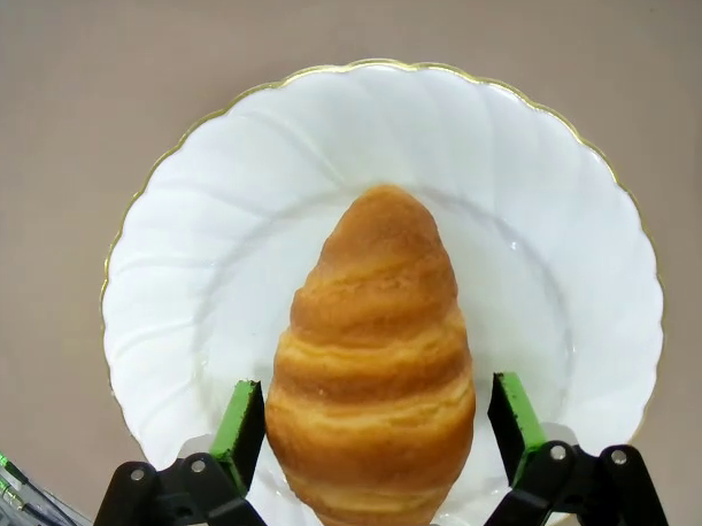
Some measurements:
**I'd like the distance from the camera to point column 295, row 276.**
141 millimetres

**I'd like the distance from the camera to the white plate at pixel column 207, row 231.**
135 millimetres

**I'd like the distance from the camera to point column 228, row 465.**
98 millimetres

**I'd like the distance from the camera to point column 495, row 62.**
123 millimetres

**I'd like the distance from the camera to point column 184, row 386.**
153 millimetres

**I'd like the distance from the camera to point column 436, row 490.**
111 millimetres

